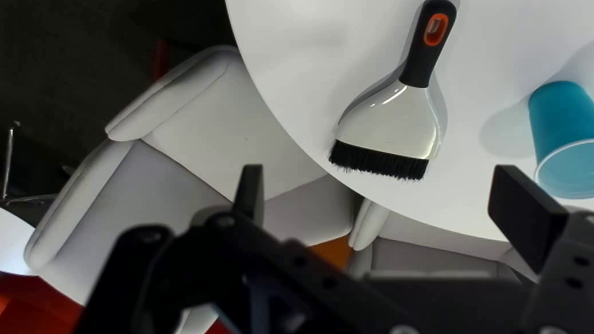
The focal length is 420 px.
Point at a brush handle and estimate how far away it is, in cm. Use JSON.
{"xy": [437, 17], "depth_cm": 44.8}
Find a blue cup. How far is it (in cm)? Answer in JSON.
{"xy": [587, 160], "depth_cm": 44.8}
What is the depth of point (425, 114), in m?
0.531
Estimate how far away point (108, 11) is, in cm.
144.8
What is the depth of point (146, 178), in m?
1.181
